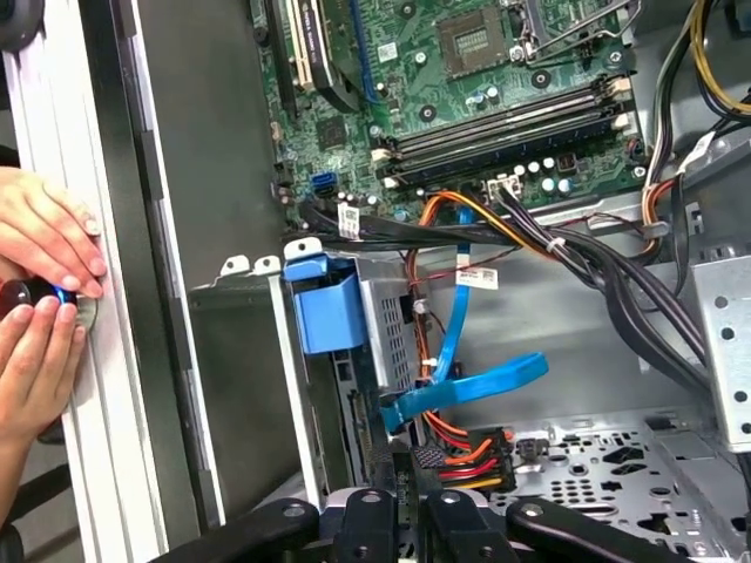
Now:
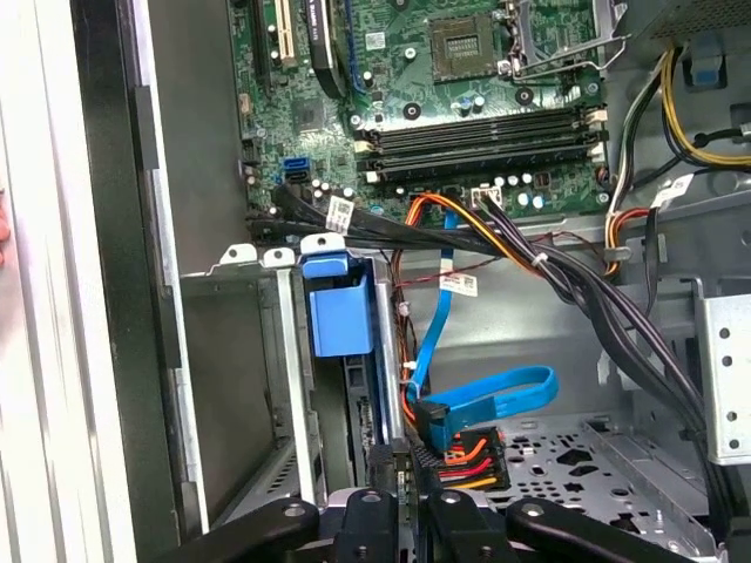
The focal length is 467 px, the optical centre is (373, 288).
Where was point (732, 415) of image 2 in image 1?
[741, 395]
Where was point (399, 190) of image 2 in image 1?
[419, 192]
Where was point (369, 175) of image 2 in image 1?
[386, 181]
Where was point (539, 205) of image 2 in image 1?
[566, 189]
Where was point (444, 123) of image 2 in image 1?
[460, 120]
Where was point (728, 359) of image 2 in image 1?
[728, 331]
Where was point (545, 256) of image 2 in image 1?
[561, 240]
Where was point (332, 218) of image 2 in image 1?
[343, 226]
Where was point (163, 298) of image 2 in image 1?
[174, 309]
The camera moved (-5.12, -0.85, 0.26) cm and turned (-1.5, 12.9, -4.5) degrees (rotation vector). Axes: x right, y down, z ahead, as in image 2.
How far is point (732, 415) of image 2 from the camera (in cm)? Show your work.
In image 1: (741, 395)
Lens distortion: small
Corrected for the turn = (741, 395) rotated by (1.5, -12.9, 4.5) degrees = (585, 390)
Shift in x = 585 − 732 = -147 px
Pixels from centre = 585 − 373 = 212 px
Depth = (focal length × move right − pixels from centre × move ahead) / shift = (467 × (-5.12) − 212 × 0.26) / (-147) = (-2391.04 − 55.12) / (-147) = -2446.16 / (-147) = 16.6 cm
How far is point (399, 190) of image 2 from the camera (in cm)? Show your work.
In image 1: (419, 192)
Lens distortion: small
Corrected for the turn = (419, 192) rotated by (1.5, -12.9, 4.5) degrees = (321, 179)
Shift in x = 321 − 399 = -78 px
Pixels from centre = 321 − 373 = -52 px
Depth = (focal length × move right − pixels from centre × move ahead) / shift = (467 × (-5.12) − (-52) × 0.26) / (-78) = (-2391.04 − (-13.52)) / (-78) = -2377.52 / (-78) = 30.5 cm
